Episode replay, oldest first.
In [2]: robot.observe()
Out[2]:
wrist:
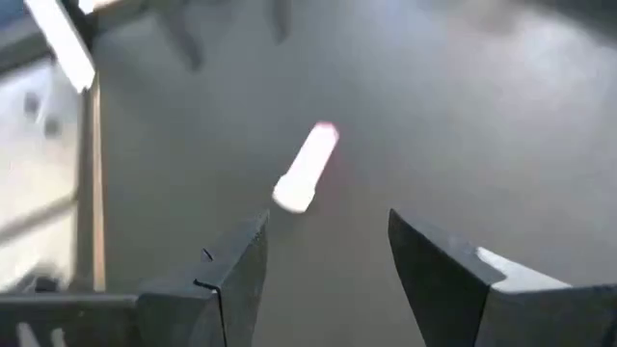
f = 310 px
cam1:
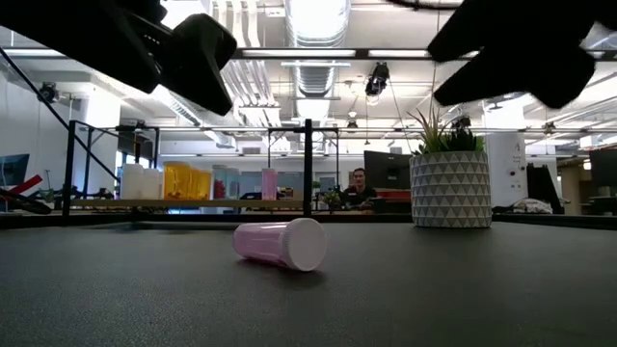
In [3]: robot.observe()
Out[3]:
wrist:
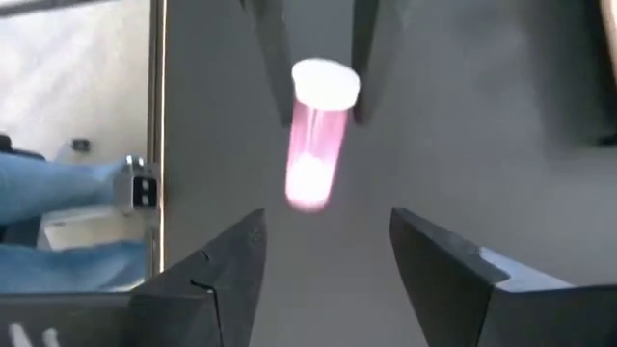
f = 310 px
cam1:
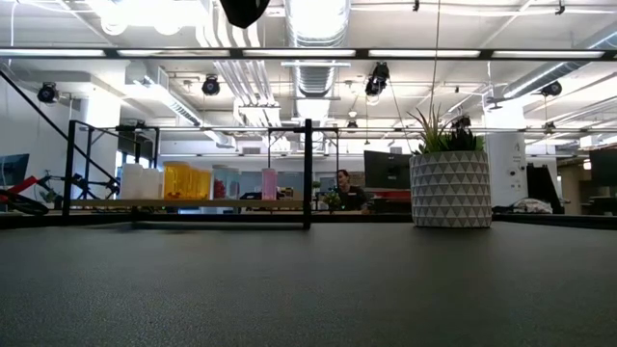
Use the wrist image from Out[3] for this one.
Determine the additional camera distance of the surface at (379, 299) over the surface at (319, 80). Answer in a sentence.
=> Measured from the camera, the surface at (379, 299) sits behind the surface at (319, 80) by 22.6 centimeters.
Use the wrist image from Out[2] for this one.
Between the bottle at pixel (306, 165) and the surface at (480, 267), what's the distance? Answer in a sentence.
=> The distance of the bottle at pixel (306, 165) from the surface at (480, 267) is about 17.4 centimeters.
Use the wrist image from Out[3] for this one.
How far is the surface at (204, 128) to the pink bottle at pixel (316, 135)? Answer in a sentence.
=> Between the surface at (204, 128) and the pink bottle at pixel (316, 135), the distance is 31.7 centimeters.
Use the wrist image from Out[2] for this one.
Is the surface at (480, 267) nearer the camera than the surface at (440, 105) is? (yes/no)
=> Yes
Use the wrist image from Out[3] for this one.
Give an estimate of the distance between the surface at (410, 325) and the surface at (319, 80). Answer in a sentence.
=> distance from the surface at (410, 325) to the surface at (319, 80) is roughly 31.4 centimeters
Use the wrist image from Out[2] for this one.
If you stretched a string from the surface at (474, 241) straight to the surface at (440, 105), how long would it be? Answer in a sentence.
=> Measured in 3D, the distance from the surface at (474, 241) to the surface at (440, 105) is 11.9 centimeters.
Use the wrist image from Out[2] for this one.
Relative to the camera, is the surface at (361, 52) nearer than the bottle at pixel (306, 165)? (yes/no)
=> No
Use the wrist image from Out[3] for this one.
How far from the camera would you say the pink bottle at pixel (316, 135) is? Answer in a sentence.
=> The estimated depth of the pink bottle at pixel (316, 135) from the camera is 12.1 centimeters.
